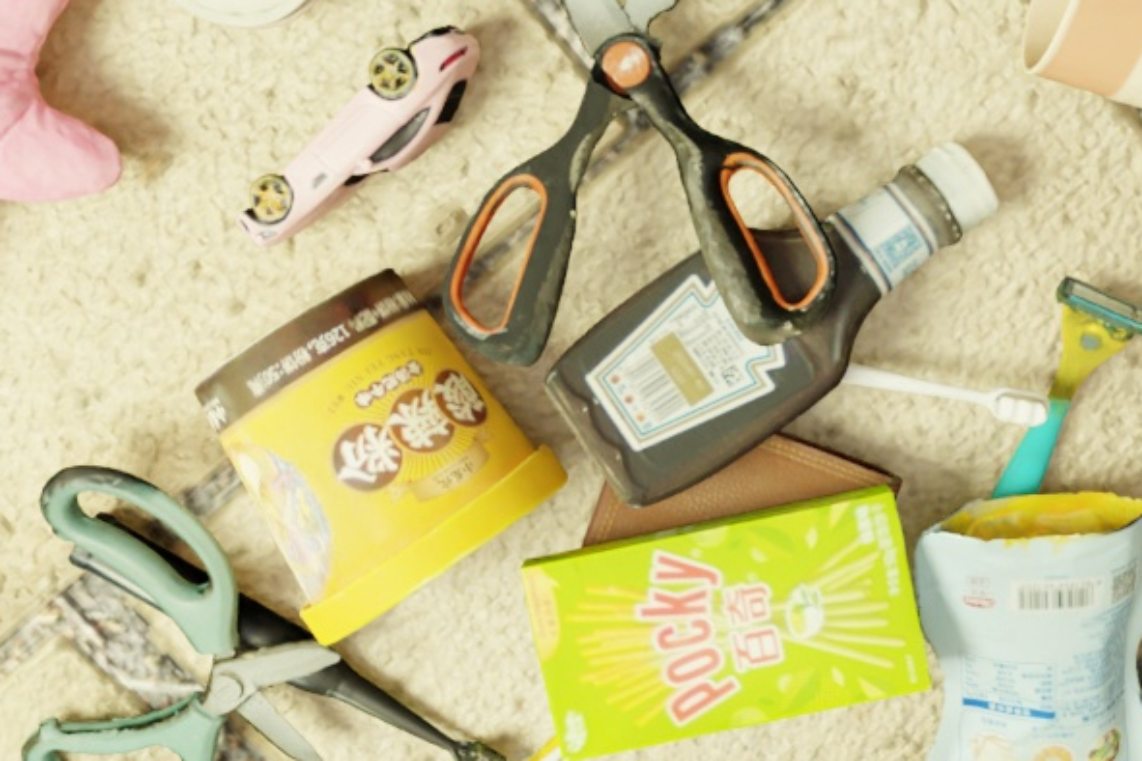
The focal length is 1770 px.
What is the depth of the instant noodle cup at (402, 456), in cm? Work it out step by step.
Opposite edges: (301, 620), (549, 448)
Real size ≈ 12.2 cm
Size in the image = √((549 - 301)² + (620 - 448)²) = 302 px
Depth = focal length · real size / size in the image = 1770 · 12.2 / 302 = 71.5 cm
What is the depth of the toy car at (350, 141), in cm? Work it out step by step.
Opposite edges: (466, 32), (261, 243)
Real size ≈ 11.9 cm
Size in the image = √((466 - 261)² + (243 - 32)²) = 294 px
Depth = focal length · real size / size in the image = 1770 · 11.9 / 294 = 71.6 cm
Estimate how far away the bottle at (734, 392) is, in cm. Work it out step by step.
Opposite edges: (582, 444), (986, 175)
Real size ≈ 19.8 cm
Size in the image = √((986 - 582)² + (444 - 175)²) = 485 px
Depth = focal length · real size / size in the image = 1770 · 19.8 / 485 = 72.3 cm
